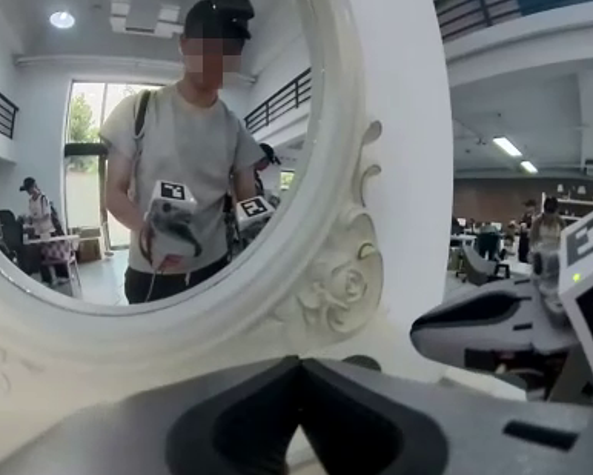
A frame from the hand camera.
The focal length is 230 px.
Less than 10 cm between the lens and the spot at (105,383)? No.
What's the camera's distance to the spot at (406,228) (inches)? 15.5
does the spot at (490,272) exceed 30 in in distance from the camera Yes.
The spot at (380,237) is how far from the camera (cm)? 34.4
